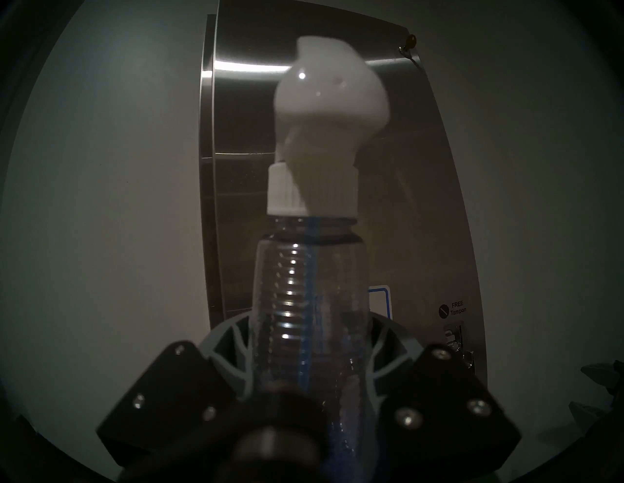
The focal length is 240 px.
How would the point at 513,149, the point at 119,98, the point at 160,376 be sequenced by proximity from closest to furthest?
the point at 160,376 < the point at 119,98 < the point at 513,149

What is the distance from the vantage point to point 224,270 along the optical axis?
0.20 meters

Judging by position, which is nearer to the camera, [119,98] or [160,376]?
[160,376]

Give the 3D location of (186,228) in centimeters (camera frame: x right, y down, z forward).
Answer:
(-13.6, -1.5, 24.9)

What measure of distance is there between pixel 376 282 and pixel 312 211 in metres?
0.18

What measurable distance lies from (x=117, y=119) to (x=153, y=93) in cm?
5.6

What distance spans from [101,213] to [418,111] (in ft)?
1.33

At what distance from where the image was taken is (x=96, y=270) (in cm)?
21.6

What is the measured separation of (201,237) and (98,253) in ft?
0.37

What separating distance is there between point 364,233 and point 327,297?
0.17 metres

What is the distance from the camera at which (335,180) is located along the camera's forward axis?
8.4 centimetres

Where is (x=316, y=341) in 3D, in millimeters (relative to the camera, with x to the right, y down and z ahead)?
(2, 34, 80)

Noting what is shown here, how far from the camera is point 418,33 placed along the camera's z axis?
0.43 metres

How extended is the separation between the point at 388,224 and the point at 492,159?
35.4cm

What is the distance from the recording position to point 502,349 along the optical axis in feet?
1.17

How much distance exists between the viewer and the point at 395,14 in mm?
424

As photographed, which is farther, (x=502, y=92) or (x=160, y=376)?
(x=502, y=92)

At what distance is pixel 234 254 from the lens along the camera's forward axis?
0.678 ft

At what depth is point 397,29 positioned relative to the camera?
12.76 inches

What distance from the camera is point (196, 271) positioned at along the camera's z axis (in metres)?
0.25

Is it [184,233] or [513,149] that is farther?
[513,149]

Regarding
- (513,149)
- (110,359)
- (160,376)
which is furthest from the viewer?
(513,149)

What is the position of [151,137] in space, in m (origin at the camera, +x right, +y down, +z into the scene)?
(-0.187, -0.124, 0.251)
